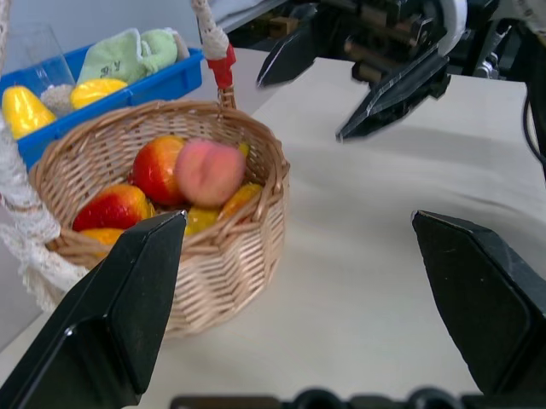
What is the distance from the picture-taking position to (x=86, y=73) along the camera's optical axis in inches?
23.18

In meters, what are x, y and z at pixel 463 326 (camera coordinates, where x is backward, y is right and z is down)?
(-0.077, 0.044, 0.028)

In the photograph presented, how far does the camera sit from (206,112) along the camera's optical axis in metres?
0.34

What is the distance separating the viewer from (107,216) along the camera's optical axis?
11.72 inches

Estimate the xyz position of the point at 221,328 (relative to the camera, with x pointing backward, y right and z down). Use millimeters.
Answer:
(-263, -40, 97)

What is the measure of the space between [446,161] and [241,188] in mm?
277

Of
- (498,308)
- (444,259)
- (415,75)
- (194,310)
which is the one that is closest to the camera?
(498,308)

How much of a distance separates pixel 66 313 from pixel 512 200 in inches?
16.66

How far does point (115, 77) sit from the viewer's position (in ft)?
1.81

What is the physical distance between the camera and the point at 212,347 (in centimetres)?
25.2

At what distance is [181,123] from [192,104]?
2.4 cm

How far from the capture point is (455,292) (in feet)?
0.27

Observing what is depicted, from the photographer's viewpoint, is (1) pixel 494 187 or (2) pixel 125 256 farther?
(1) pixel 494 187

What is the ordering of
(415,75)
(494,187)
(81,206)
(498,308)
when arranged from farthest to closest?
(494,187) → (81,206) → (415,75) → (498,308)

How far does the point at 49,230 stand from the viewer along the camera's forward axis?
0.19 meters

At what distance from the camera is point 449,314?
8.4cm

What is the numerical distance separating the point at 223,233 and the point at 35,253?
10.6 centimetres

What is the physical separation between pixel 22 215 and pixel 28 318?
15.4 centimetres

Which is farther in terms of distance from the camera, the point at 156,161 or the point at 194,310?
the point at 156,161

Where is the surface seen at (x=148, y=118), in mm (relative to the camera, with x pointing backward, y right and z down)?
(-337, -125, -86)

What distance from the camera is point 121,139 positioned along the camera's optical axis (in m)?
0.33

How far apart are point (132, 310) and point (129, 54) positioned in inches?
24.41

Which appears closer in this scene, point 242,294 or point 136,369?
point 136,369
